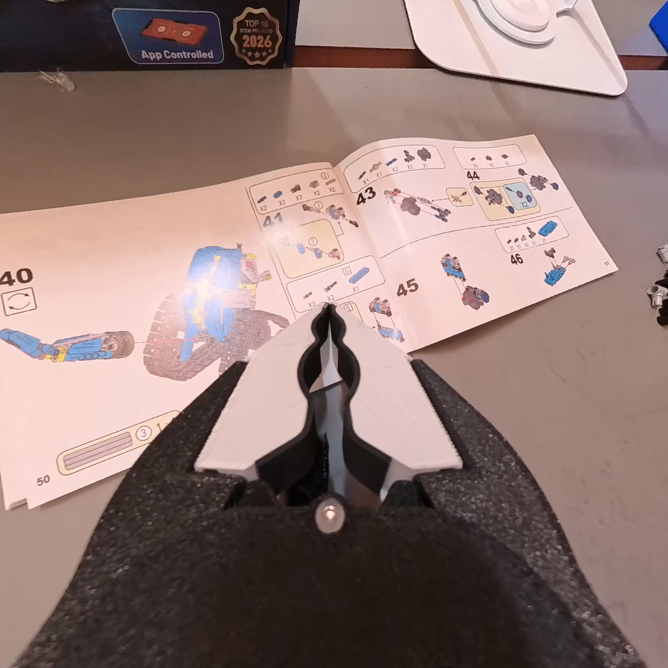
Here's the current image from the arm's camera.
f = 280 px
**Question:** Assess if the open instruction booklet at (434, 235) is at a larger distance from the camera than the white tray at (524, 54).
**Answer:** no

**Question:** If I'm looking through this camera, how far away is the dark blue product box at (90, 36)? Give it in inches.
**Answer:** 5.9 in

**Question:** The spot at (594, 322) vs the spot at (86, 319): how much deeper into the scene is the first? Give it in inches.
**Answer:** 2.5 in

